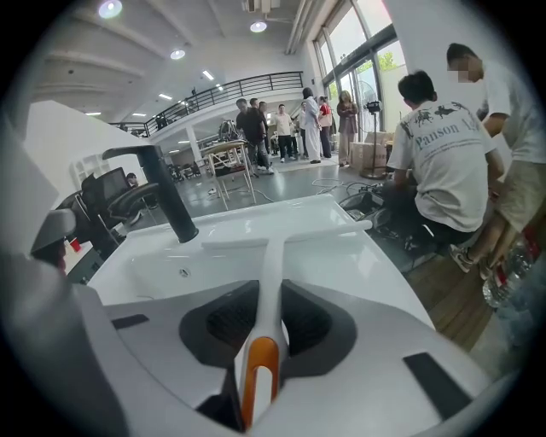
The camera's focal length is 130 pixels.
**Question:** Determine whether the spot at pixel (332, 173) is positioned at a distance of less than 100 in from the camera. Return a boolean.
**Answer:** true

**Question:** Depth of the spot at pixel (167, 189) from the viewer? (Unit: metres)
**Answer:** 0.184 m

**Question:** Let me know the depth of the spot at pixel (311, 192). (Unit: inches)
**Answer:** 59.0 in

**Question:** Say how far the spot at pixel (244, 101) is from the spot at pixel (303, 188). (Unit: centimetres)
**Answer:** 192.8 cm

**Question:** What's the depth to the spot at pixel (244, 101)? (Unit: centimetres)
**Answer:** 183.4 cm

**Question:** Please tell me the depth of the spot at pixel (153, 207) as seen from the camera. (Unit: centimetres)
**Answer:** 248.4 cm

